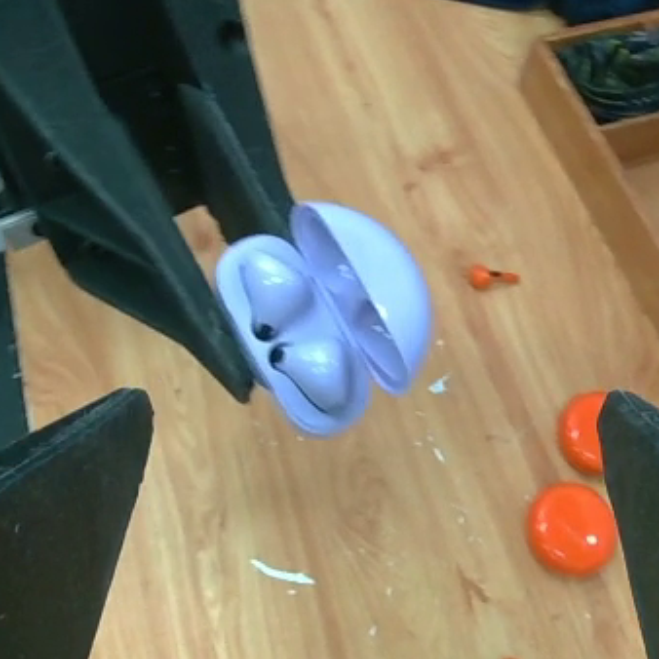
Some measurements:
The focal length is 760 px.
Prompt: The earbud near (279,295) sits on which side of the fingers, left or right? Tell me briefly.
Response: Easy: left.

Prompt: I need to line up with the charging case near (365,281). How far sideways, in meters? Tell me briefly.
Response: About 0.002 m left.

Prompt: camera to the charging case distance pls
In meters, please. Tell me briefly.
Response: Maybe 0.159 m.

